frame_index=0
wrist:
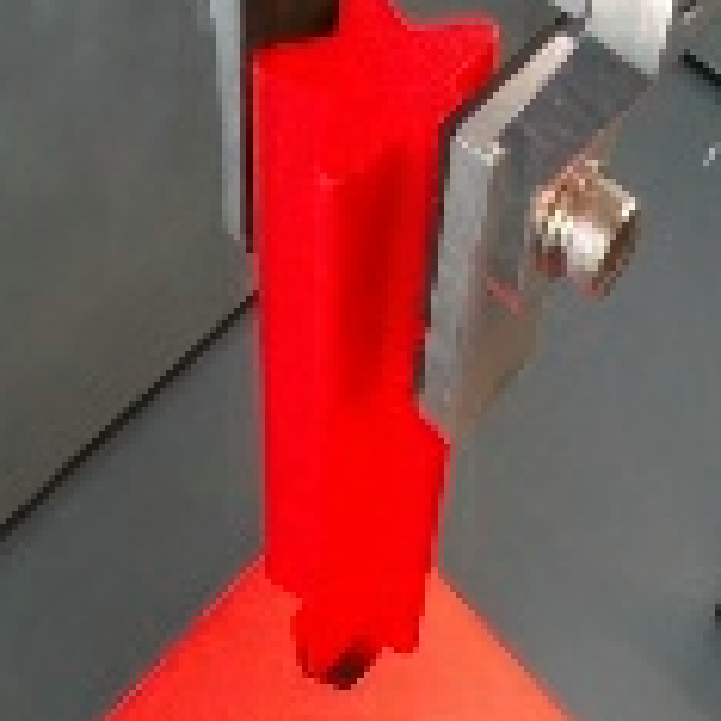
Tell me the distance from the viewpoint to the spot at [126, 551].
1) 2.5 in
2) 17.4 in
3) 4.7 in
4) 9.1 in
2)
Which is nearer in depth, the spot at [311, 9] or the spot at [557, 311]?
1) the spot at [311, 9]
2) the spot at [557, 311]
1)
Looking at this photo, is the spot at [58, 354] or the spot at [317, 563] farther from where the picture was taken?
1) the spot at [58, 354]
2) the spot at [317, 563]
1)
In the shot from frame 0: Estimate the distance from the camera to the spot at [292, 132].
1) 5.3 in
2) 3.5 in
1)
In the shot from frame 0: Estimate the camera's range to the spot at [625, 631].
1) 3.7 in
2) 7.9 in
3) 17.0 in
3)
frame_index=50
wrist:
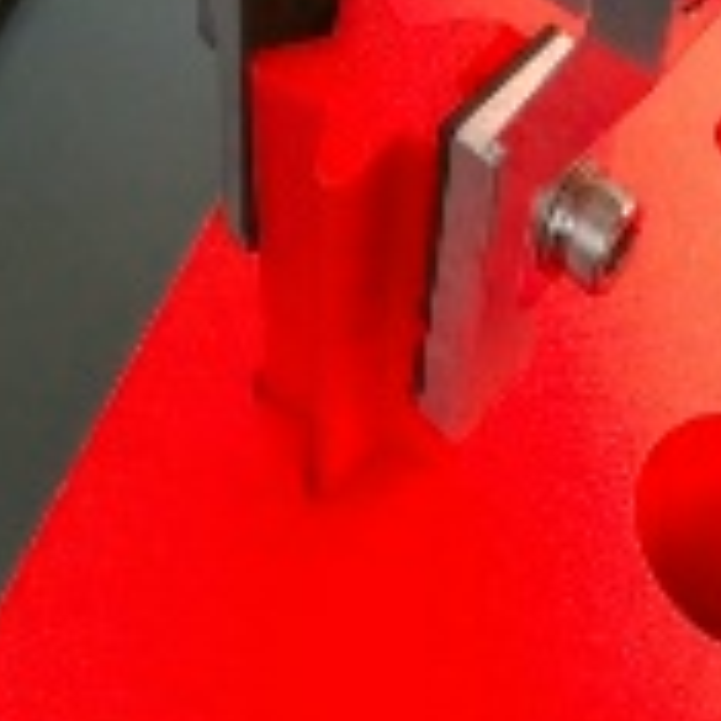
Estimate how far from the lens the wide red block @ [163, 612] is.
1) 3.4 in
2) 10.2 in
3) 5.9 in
3)
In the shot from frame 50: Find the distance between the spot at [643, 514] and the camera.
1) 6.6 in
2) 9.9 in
1)
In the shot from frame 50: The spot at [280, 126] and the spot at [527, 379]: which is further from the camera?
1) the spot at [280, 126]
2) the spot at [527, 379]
2)
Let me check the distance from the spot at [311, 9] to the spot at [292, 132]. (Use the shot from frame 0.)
0.7 in
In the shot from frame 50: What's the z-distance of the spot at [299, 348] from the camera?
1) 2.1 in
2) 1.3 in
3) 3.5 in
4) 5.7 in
4)
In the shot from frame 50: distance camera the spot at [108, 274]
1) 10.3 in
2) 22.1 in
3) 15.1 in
1)
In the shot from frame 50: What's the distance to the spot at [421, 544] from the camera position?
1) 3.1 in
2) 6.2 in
2)
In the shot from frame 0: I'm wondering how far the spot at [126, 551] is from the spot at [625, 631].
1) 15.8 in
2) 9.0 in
2)
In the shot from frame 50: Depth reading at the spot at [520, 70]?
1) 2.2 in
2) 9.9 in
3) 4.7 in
3)
